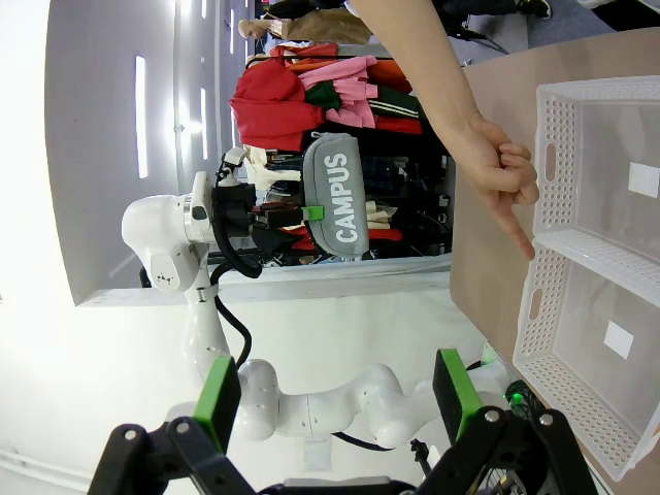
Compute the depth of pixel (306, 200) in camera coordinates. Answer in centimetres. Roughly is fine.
Approx. 61 centimetres
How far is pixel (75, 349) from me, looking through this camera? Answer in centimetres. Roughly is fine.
Approx. 182 centimetres
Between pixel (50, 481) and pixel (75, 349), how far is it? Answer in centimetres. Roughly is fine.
Approx. 170 centimetres
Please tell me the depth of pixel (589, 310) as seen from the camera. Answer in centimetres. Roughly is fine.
Approx. 44 centimetres
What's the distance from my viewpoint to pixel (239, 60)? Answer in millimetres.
Approx. 5784 millimetres
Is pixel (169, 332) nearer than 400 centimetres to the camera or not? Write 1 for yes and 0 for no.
1
